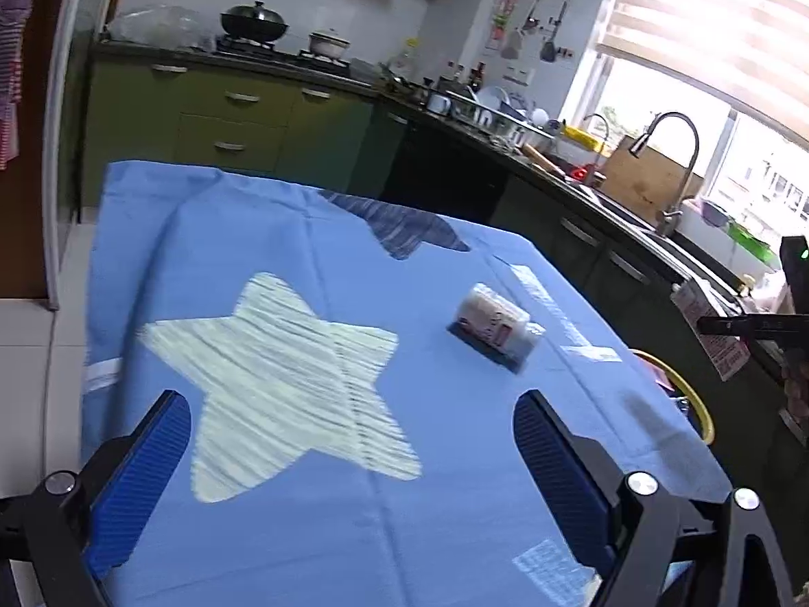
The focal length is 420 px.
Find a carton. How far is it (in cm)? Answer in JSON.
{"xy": [710, 333], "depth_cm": 31.4}
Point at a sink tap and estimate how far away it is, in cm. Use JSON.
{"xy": [696, 137], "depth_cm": 97.4}
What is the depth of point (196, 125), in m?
1.570
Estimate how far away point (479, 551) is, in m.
0.207
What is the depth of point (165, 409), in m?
0.098
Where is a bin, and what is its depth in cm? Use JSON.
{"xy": [690, 395], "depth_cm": 56.3}
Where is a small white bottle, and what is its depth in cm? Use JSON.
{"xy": [495, 322], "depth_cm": 38.2}
